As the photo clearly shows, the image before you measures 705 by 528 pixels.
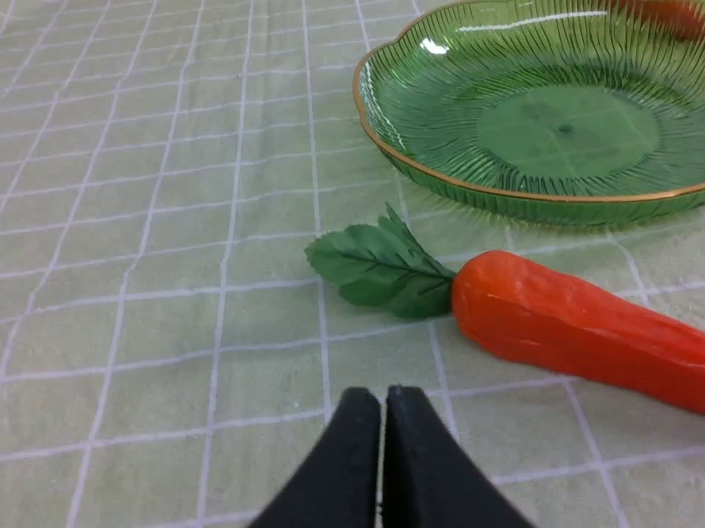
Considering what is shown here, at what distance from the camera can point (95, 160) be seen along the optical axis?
436mm

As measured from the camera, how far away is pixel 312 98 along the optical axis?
468 mm

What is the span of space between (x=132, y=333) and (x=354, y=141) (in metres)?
0.185

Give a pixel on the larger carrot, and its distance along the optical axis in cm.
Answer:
(615, 345), 24.4 cm

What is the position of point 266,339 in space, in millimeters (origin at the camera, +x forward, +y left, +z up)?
(299, 38, -34)

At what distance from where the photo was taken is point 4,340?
12.49 inches

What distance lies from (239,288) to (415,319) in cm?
9.0

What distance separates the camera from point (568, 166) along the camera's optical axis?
0.371 m

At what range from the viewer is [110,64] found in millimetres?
545

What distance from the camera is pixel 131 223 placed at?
1.243 feet

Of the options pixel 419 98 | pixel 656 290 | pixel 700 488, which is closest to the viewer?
pixel 700 488

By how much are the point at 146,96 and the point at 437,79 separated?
21.6cm

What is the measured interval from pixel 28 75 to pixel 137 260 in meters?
0.288

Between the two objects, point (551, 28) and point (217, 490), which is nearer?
point (217, 490)

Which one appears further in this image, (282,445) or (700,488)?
(282,445)

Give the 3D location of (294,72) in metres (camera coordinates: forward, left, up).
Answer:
(0.500, 0.044, 0.144)

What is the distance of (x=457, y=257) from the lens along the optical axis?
32.4 centimetres

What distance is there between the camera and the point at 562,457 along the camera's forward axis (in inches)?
9.39
